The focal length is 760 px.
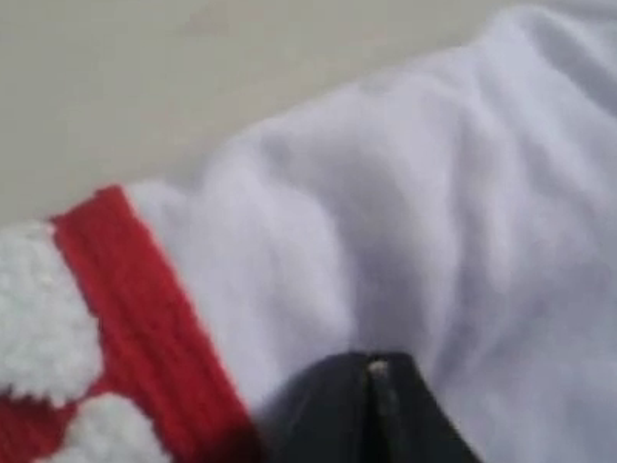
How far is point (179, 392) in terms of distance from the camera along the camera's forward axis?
106mm

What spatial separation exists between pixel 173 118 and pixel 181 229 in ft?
0.106

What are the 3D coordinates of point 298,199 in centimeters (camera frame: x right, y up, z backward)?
(-0.2, 0.5, -12.0)

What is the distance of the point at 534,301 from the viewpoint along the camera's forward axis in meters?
0.124

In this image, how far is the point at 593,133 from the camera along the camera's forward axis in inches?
5.23

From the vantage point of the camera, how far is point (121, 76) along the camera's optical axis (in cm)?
14.0

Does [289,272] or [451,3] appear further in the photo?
[451,3]

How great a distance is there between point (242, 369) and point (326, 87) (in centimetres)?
5.8

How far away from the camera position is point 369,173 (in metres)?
0.121

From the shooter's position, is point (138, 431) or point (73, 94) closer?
point (138, 431)

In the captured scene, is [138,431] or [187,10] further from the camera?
[187,10]

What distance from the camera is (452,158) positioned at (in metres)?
0.125

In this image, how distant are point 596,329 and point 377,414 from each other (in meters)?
0.050

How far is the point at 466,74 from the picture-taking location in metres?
0.134

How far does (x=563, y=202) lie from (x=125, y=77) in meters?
0.081

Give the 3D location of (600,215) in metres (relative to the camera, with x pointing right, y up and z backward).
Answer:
(0.050, 0.003, -0.127)

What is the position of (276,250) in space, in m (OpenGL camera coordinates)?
(-0.005, -0.003, -0.117)

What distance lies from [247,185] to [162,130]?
28 millimetres

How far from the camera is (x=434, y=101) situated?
0.129 metres

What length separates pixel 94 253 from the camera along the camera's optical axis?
0.368 ft

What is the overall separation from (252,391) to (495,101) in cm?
6.5
